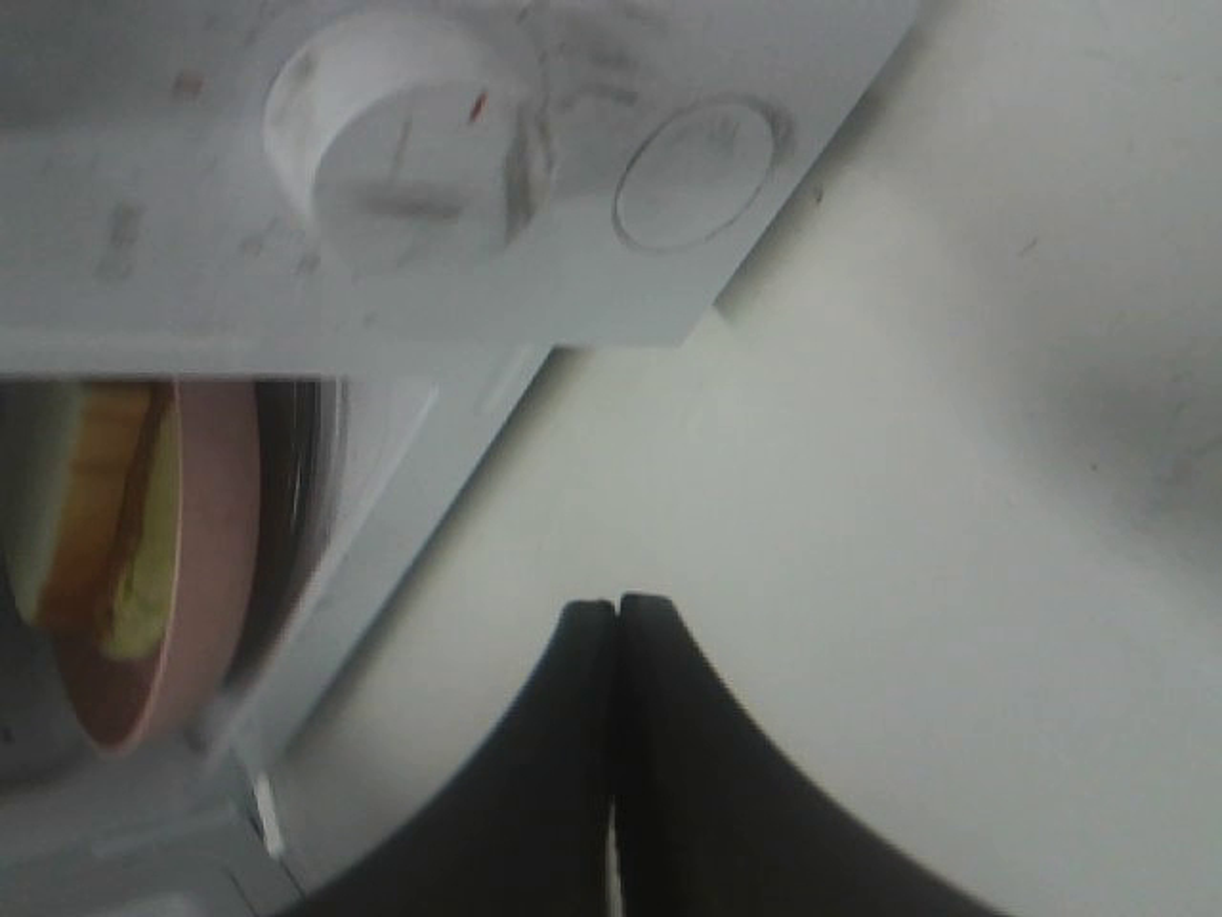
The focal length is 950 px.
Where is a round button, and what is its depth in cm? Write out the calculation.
Location: (701, 172)
Opposite edges: (630, 242), (759, 112)
Apparent span = sqrt((759 - 630)**2 + (242 - 112)**2) = 183 px
Actual span ~ 3.3 cm
Distance from the camera = focal length * actual span / apparent span = 950 * 3.3 / 183 = 17.1 cm
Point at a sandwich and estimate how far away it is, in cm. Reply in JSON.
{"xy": [86, 505], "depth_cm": 34.9}
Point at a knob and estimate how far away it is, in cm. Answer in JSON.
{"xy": [405, 134], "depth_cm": 12.1}
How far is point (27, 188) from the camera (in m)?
0.120
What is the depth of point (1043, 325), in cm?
18.0
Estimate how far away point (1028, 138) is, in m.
0.181
